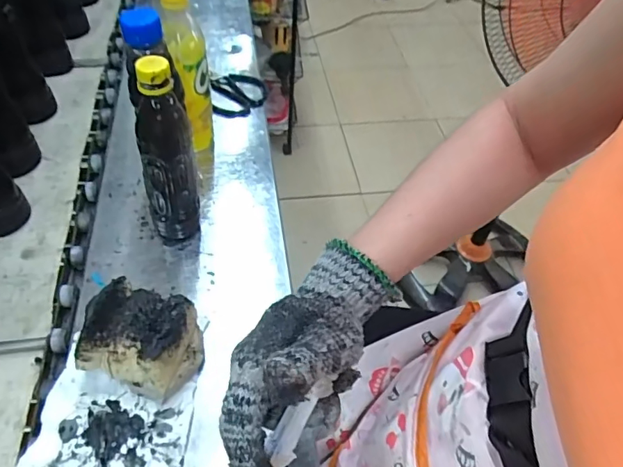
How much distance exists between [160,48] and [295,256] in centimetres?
102.9

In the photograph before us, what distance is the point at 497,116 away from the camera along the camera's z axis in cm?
37.5

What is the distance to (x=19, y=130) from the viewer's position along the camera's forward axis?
64.1 centimetres

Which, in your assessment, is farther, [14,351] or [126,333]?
[14,351]

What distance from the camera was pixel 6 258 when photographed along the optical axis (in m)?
0.571

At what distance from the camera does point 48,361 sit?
1.635ft

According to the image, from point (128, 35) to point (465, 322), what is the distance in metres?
0.414

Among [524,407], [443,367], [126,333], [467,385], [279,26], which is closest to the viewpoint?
[524,407]

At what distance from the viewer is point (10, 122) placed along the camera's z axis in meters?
0.625

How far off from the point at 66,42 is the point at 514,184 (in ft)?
2.714

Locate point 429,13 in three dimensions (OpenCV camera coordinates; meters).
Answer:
(0.590, -1.107, 2.485)

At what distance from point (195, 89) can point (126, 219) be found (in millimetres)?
184

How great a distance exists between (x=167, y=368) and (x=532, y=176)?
13.22 inches

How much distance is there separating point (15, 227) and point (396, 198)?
508mm

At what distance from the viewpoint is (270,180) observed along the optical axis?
65.1cm

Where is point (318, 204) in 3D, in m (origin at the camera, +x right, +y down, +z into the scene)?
(0.023, -0.097, 1.635)

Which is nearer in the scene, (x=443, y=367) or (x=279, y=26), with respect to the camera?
(x=443, y=367)

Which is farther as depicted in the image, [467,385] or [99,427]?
[99,427]

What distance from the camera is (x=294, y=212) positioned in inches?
62.71

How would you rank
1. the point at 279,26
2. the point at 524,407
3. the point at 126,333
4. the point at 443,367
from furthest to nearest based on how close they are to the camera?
the point at 279,26, the point at 126,333, the point at 443,367, the point at 524,407

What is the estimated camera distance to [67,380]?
1.454 ft

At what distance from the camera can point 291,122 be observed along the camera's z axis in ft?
5.840

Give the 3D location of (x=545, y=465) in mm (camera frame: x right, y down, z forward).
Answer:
(120, 120, 259)
